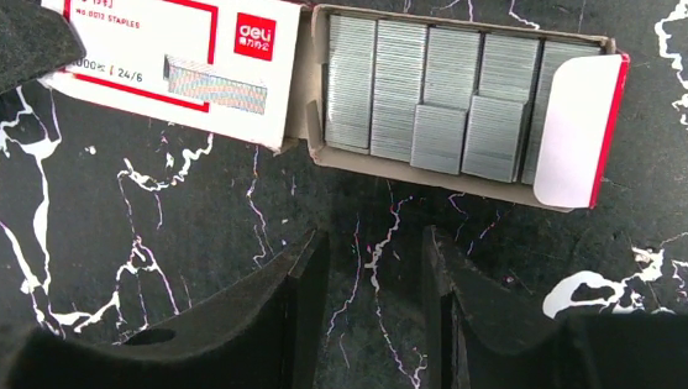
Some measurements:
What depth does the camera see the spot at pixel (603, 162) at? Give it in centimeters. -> The depth is 11.1 centimeters.
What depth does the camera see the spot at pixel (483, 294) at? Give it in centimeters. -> The depth is 9.3 centimeters.
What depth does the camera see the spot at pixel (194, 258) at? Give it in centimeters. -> The depth is 19.1 centimeters.
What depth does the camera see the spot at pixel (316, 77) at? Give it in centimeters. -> The depth is 13.3 centimeters.
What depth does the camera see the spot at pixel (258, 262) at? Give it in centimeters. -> The depth is 18.0 centimeters.
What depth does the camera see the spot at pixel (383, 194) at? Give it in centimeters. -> The depth is 15.2 centimeters.
